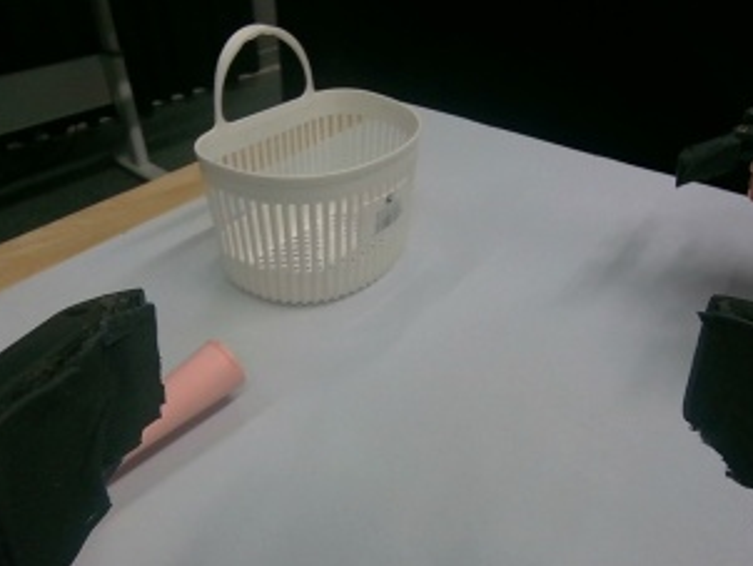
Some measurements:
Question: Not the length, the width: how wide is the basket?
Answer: 14.4cm

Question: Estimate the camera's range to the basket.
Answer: 34.2cm

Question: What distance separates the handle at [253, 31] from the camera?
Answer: 34.9cm

